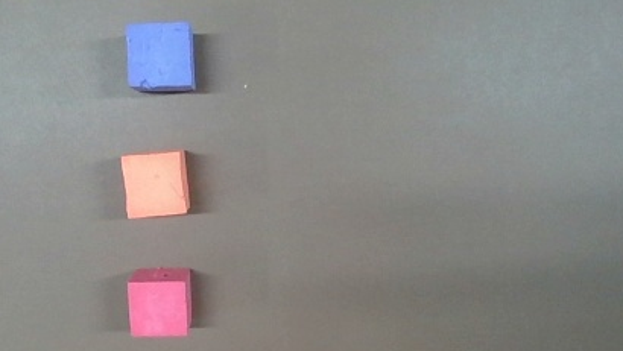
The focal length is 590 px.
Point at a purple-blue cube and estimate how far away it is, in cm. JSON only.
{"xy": [161, 58], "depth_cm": 56.3}
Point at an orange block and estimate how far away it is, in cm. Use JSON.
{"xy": [154, 184], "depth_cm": 58.2}
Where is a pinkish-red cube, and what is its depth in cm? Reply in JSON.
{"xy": [158, 304], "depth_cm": 60.8}
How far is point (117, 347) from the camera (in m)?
0.68
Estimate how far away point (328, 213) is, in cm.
64.9
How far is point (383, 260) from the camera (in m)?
0.66
